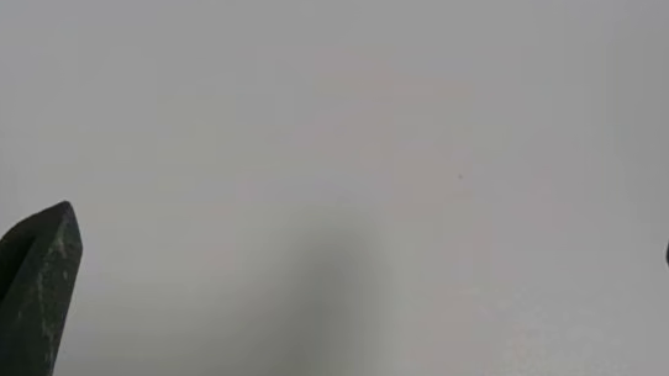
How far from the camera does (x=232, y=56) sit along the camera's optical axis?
0.735 ft

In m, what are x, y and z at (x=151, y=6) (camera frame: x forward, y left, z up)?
(0.227, 0.052, 0.050)

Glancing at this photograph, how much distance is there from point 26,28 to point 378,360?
0.131 metres

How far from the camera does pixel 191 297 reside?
19.9 centimetres

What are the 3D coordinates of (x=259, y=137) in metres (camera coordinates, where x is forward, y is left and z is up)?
(0.216, 0.020, 0.013)

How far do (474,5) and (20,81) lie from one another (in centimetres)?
13.0

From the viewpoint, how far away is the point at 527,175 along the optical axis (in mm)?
221

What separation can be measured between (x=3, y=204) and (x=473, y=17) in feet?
0.461

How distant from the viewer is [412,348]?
0.656 ft

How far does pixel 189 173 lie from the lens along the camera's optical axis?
0.210 metres

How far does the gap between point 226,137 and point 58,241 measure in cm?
10.6

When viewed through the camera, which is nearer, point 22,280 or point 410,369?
point 22,280

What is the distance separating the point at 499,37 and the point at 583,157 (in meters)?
0.042

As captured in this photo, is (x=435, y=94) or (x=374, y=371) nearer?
(x=374, y=371)

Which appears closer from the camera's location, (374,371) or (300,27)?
(374,371)

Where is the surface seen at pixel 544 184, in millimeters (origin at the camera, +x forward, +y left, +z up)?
(221, -58, 1)

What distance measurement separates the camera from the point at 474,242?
21.2 cm

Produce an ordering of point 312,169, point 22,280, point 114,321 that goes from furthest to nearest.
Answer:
point 312,169 → point 114,321 → point 22,280

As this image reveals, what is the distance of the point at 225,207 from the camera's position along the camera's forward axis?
20.8cm

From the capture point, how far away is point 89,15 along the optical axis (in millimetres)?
224

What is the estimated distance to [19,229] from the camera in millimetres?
111

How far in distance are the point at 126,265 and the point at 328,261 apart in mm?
52

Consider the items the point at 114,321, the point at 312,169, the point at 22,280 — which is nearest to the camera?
the point at 22,280
